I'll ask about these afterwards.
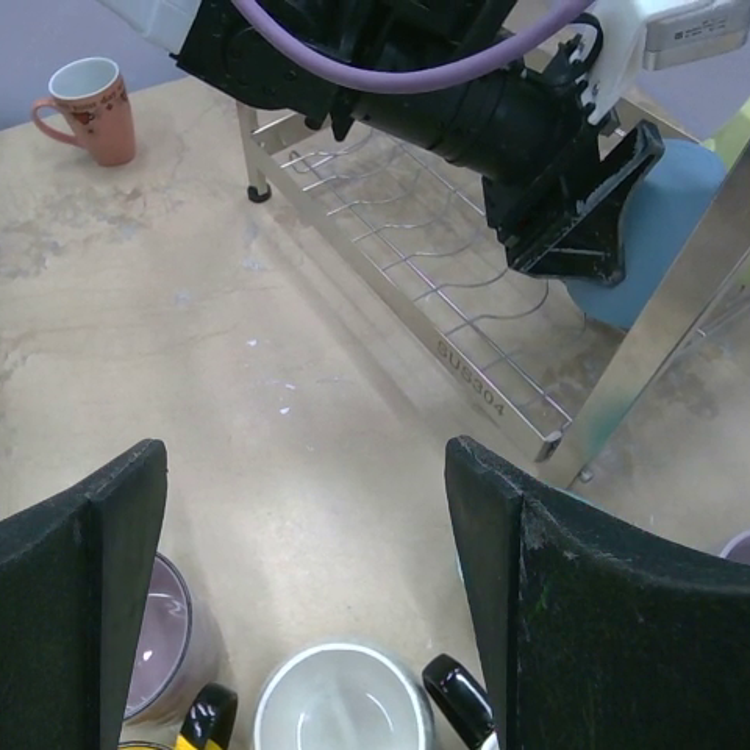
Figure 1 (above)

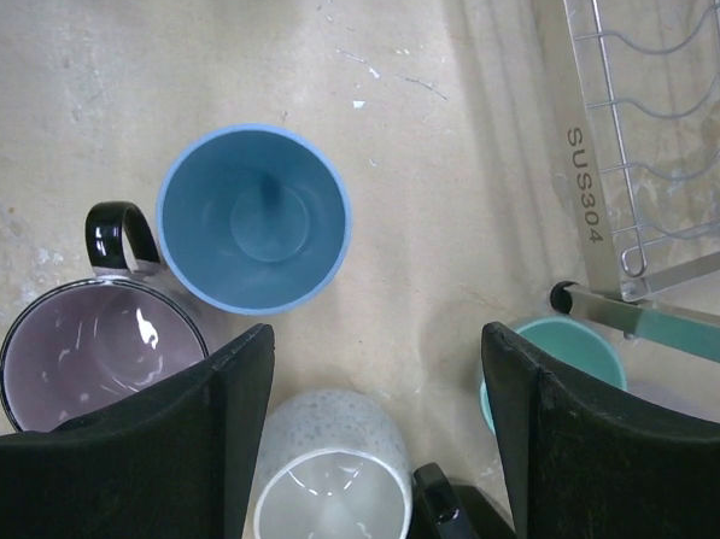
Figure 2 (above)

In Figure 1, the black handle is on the left.
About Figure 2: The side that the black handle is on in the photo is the left.
